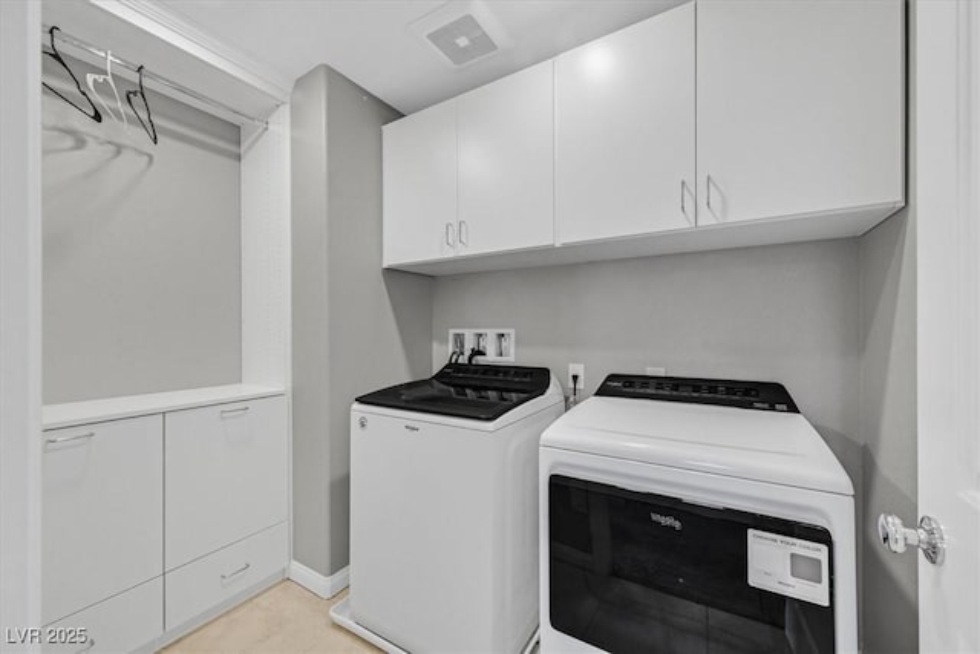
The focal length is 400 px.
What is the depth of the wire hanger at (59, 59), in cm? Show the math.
Opposite edges: (49, 26), (98, 122)
Real size ≈ 40.2 cm
Size in pixels = √((98 − 49)² + (122 − 26)²) = 108 px
Distance = focal length × real size / size in pixels = 400 × 40.2 / 108 = 148.9 cm
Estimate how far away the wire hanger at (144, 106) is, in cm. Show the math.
Opposite edges: (138, 65), (154, 145)
Real size ≈ 35.7 cm
Size in pixels = √((154 − 138)² + (145 − 65)²) = 82 px
Distance = focal length × real size / size in pixels = 400 × 35.7 / 82 = 174.1 cm
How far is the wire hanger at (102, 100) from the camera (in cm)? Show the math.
Opposite edges: (107, 51), (124, 126)
Real size ≈ 31.9 cm
Size in pixels = √((124 − 107)² + (126 − 51)²) = 77 px
Distance = focal length × real size / size in pixels = 400 × 31.9 / 77 = 165.7 cm
